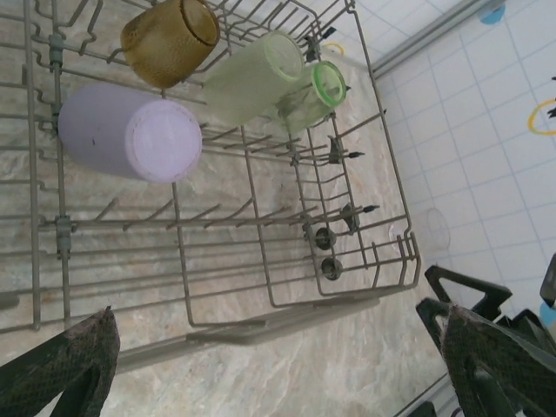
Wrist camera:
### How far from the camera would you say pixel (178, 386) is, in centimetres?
Roughly 35.0 centimetres.

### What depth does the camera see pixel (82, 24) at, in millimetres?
Estimated at 398 millimetres.

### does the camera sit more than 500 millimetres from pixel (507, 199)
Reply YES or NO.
YES

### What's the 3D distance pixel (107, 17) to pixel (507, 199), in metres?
It comes to 0.776 metres.

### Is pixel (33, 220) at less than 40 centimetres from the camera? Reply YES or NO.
YES

